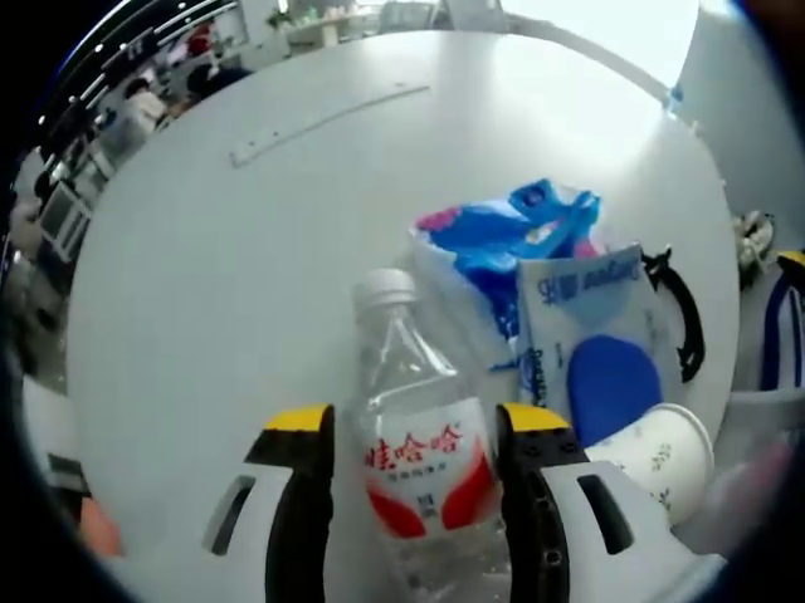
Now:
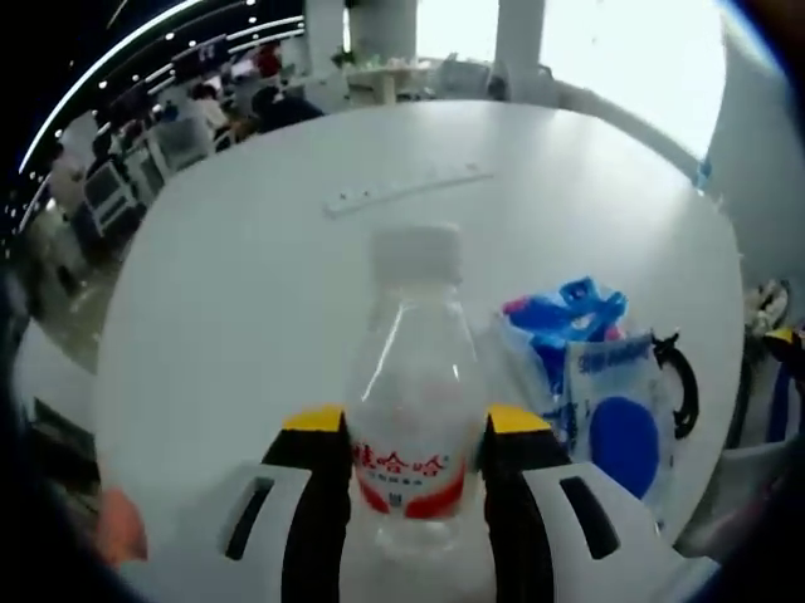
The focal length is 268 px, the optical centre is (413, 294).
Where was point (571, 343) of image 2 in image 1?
[525, 262]
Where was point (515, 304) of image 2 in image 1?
[438, 217]
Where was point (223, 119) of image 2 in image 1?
[161, 108]
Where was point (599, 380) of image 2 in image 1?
[572, 312]
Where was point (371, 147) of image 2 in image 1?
[291, 90]
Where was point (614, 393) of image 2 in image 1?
[596, 331]
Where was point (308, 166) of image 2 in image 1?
[226, 125]
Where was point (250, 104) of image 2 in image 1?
[186, 86]
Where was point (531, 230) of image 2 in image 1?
[469, 137]
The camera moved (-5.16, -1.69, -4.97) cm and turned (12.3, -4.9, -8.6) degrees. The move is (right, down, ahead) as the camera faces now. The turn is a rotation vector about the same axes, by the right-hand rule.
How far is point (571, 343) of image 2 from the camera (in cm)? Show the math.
In image 1: (525, 262)
Lens distortion: too large to triangulate
Depth ≈ 18.1 cm
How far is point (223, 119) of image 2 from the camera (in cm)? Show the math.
In image 1: (161, 108)
Lens distortion: too large to triangulate
Depth ≈ 139.2 cm
